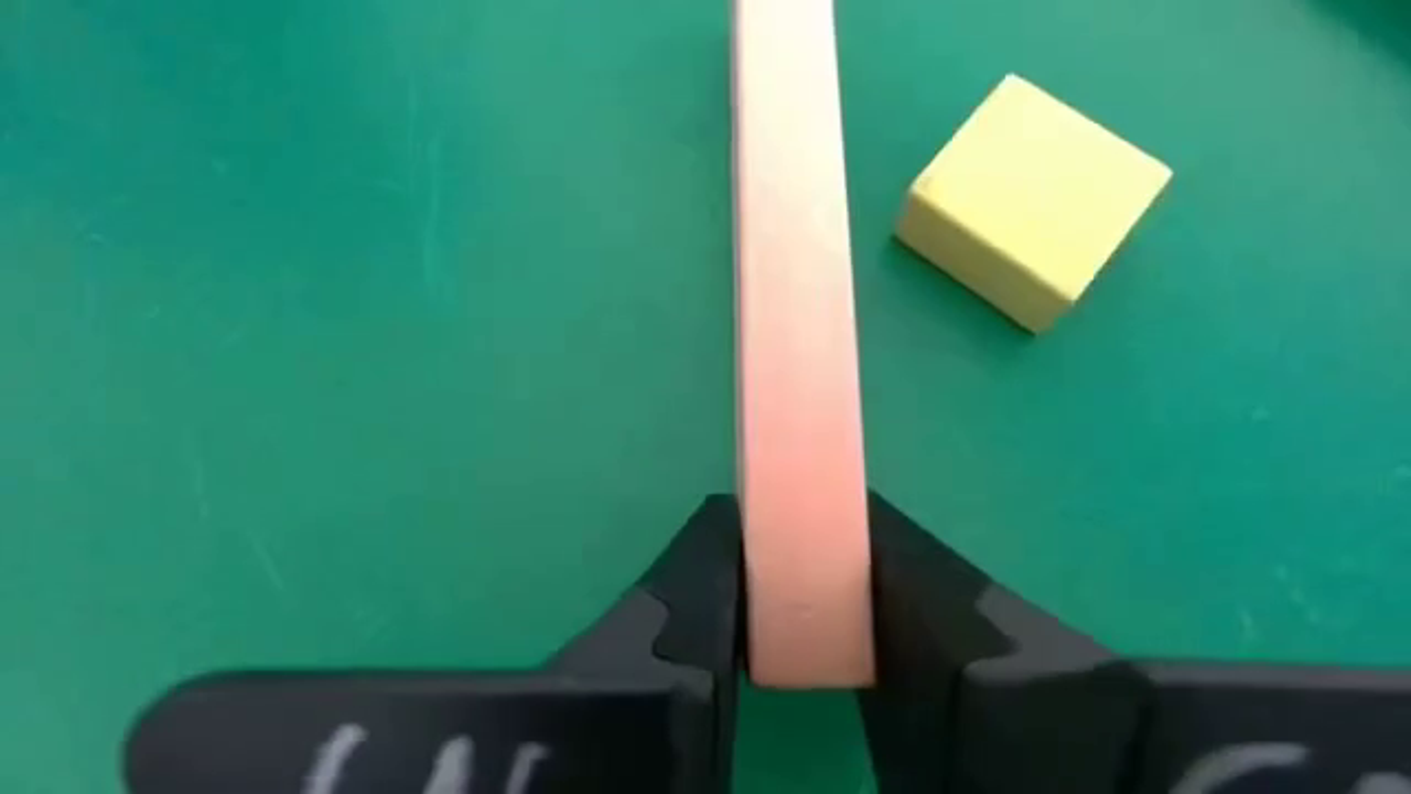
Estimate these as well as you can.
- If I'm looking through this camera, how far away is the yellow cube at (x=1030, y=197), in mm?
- Maybe 106 mm.
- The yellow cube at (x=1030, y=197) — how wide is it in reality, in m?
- I'd say 0.029 m.
